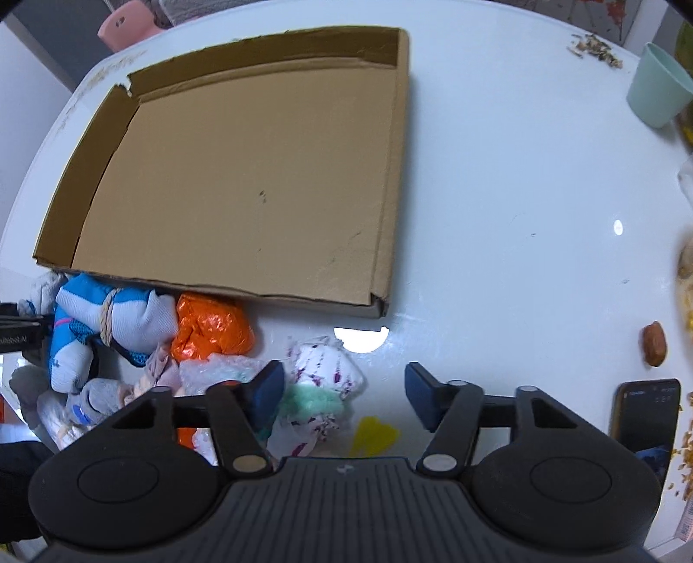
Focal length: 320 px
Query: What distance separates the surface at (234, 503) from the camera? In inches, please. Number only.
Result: 1.7
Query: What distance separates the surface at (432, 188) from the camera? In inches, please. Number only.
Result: 8.5
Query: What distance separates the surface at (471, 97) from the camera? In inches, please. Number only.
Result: 9.1
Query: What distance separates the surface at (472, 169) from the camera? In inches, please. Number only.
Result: 8.6
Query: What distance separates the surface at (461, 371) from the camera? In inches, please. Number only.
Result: 7.5
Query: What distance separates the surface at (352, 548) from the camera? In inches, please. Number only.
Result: 1.4
